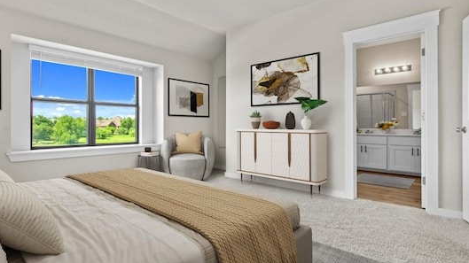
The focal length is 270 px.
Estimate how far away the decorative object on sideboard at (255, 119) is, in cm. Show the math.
Opposite edges: (254, 110), (257, 128)
True size ≈ 29.9 cm
Size in pixels = √((257 − 254)² + (128 − 110)²) = 18 px
Distance from the camera = focal length × true size / size in pixels = 270 × 29.9 / 18 = 448.5 cm
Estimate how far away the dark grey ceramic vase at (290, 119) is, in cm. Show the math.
Opposite edges: (290, 111), (290, 129)
True size ≈ 27.2 cm
Size in pixels = 129 − 111 = 18 px
Distance from the camera = focal length × true size / size in pixels = 270 × 27.2 / 18 = 408.0 cm
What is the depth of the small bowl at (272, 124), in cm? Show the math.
Opposite edges: (262, 124), (280, 124)
True size ≈ 28.0 cm
Size in pixels = 280 − 262 = 18 px
Distance from the camera = focal length × true size / size in pixels = 270 × 28.0 / 18 = 420.0 cm
